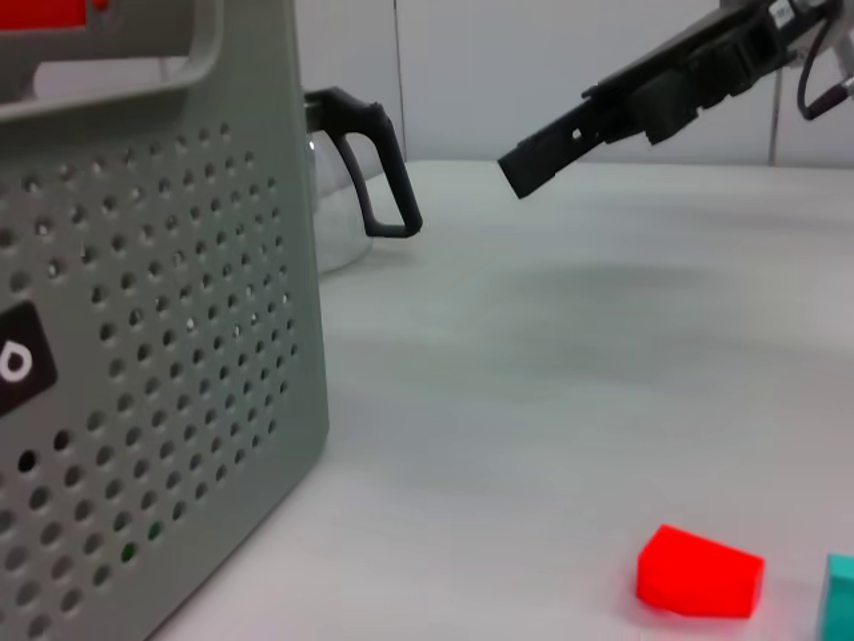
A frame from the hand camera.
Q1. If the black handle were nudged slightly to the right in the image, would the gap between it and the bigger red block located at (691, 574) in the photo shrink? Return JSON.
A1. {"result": "yes"}

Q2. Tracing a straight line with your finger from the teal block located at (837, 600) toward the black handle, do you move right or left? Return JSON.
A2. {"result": "left"}

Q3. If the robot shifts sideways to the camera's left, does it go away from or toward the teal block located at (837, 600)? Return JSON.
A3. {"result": "away from"}

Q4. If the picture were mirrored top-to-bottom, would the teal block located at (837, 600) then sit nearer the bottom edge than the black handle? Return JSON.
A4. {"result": "no"}

